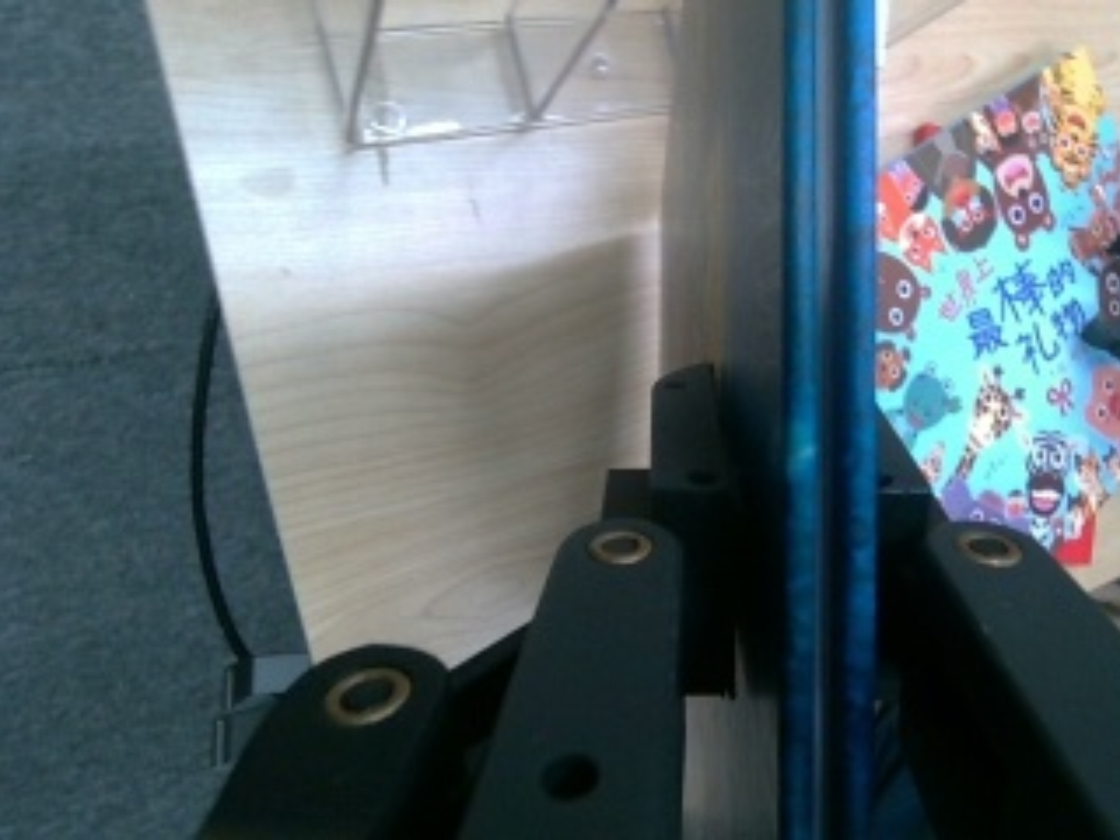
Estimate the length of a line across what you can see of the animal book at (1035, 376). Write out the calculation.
Physical size ≈ 27.8 cm
Endpoints: (950, 126), (1091, 540)
Size in pixels = √((1091 - 950)² + (540 - 126)²) = 437 px
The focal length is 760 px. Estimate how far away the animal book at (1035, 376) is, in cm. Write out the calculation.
Depth = focal length · physical size / size in pixels = 760 · 27.8 / 437 = 48.3 cm
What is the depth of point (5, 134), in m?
0.78
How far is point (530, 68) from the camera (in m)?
0.34
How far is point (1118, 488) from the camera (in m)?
0.49
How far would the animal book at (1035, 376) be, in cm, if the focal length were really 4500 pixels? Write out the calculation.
Depth = focal length · physical size / size in pixels = 4500 · 27.8 / 437 = 286.3 cm
